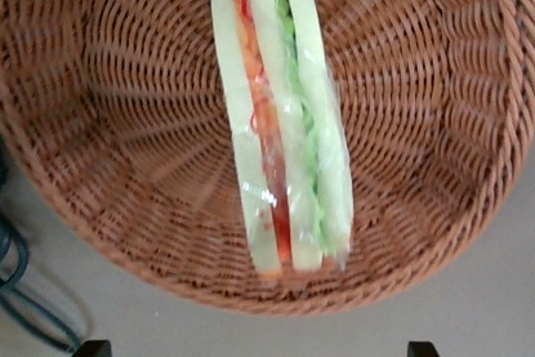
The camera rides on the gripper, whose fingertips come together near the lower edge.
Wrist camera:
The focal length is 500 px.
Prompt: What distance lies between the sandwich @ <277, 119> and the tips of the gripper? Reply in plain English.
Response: Measured at the fingertips, my distance to the sandwich @ <277, 119> is 10.7 cm.

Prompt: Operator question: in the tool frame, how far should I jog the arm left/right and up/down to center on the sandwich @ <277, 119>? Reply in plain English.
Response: The in-plane displacement from the gripper axis to the sandwich @ <277, 119> amounts to 0.2 cm to the right and 7.2 cm up.

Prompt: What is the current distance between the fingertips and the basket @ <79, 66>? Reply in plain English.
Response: From the fingertips, the distance to the basket @ <79, 66> comes to 22.5 cm.

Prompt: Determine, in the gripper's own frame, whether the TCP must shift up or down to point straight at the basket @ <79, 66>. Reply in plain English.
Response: In the gripper frame, pointing straight at the basket @ <79, 66> requires the gripper to move up.

